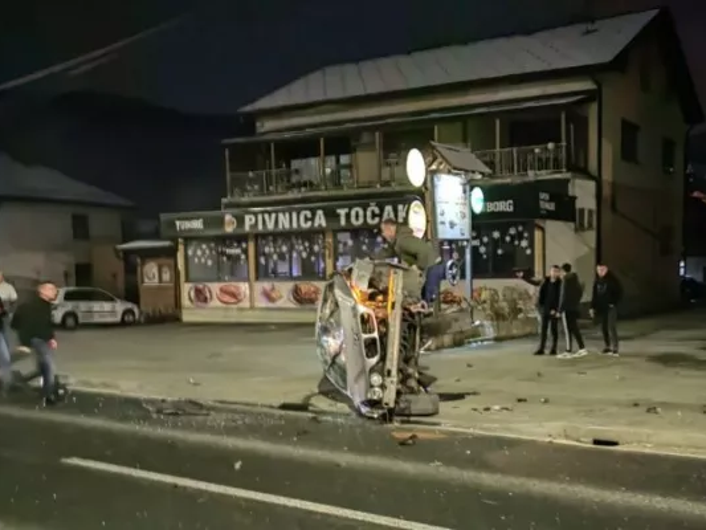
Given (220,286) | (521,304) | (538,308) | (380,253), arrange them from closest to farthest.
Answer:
(380,253) → (538,308) → (521,304) → (220,286)

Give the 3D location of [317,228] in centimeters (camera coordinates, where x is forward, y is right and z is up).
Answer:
(2264, -114, 117)

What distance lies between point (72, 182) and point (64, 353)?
19.2 ft

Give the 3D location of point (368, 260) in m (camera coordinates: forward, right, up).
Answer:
(8.58, 0.20, 0.06)

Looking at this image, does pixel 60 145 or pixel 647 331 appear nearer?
pixel 60 145

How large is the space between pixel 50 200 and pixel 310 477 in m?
18.8

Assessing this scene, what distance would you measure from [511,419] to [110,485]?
4.32m

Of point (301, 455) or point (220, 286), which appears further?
point (220, 286)

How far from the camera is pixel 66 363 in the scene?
1412cm

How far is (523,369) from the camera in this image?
11256mm

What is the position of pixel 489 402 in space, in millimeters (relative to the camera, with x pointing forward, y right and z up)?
(8897, 1742, -1749)

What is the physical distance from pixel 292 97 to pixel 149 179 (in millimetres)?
7572

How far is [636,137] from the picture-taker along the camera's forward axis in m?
23.9

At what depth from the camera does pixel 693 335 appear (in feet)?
51.5

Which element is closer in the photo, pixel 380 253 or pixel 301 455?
pixel 301 455

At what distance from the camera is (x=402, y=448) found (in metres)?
6.97

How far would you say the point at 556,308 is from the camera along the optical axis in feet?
41.3

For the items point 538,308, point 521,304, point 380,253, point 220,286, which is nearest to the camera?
point 380,253

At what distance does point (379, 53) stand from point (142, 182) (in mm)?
11762

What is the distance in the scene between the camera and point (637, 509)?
500cm

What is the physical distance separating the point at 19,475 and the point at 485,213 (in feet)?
49.5

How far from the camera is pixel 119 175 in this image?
19590mm

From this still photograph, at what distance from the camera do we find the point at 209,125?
28382 mm
